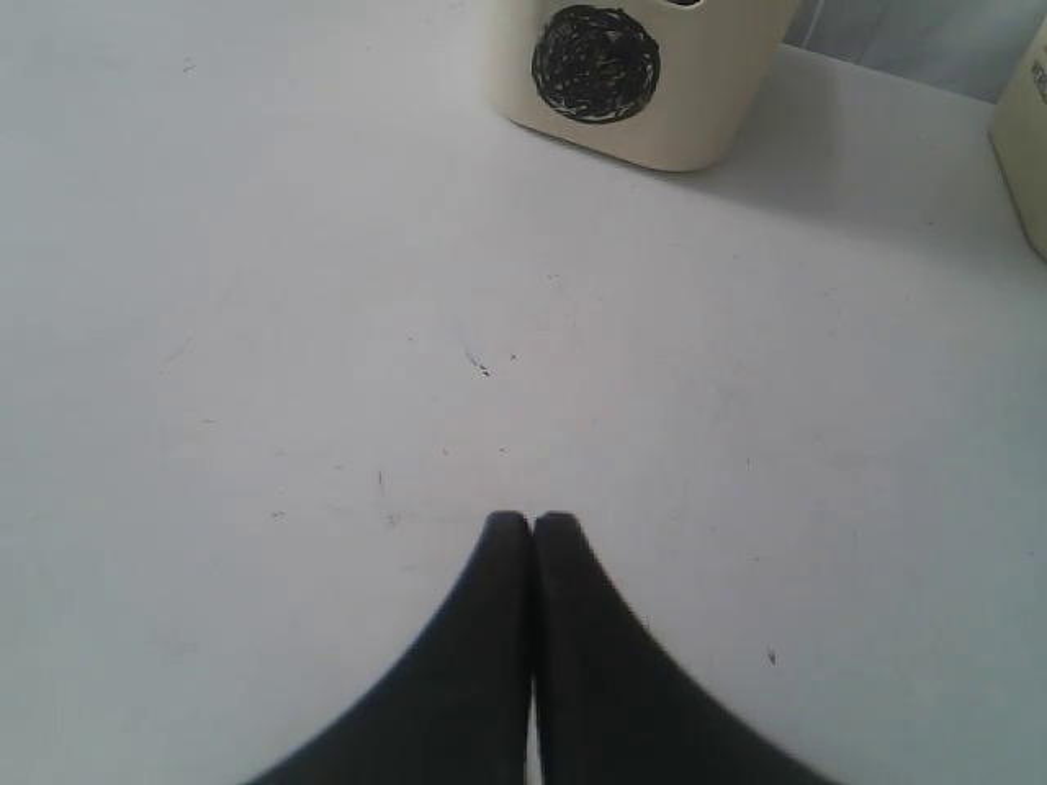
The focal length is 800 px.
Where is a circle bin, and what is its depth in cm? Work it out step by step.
Pixel: (630, 67)
Edge pixels: (485, 85), (758, 85)
Span in pixels = 758 - 485 = 273 px
True span: about 15.1 cm
Distance = focal length * true span / span in pixels = 800 * 15.1 / 273 = 44.2 cm
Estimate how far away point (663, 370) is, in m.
0.35
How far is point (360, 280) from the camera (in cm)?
34.7
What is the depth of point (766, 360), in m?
0.37
